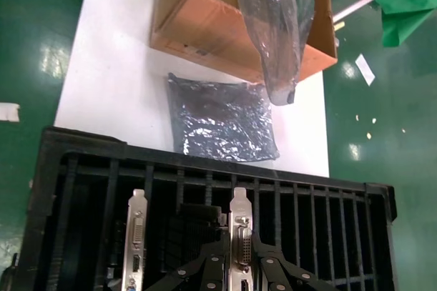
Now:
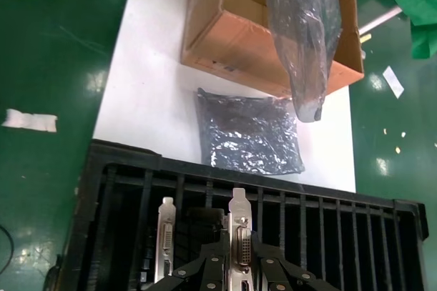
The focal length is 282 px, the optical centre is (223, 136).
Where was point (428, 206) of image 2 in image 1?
[396, 188]
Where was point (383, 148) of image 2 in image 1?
[355, 134]
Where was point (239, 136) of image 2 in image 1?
[213, 122]
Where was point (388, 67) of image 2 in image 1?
[360, 55]
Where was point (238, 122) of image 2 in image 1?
[211, 108]
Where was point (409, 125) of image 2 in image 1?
[379, 112]
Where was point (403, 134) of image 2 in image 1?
[374, 120]
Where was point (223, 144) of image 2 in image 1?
[196, 131]
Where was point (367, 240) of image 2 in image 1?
[340, 224]
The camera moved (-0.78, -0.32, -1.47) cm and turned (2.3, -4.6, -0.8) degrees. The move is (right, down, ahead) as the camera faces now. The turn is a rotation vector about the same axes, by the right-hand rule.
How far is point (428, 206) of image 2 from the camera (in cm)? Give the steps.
Match in image 1: (396, 188)
Lens distortion: small
Without the rotation = (396, 188) rotated by (-2.3, 4.6, 0.8) degrees = (430, 206)
Shift in x = 430 - 428 = 2 px, too small to triangulate
Estimated depth ≈ 217.4 cm
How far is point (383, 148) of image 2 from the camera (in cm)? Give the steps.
Match in image 1: (355, 134)
Lens distortion: small
Without the rotation = (355, 134) rotated by (-2.3, 4.6, 0.8) degrees = (384, 148)
Shift in x = 384 - 383 = 1 px, too small to triangulate
Estimated depth ≈ 205.1 cm
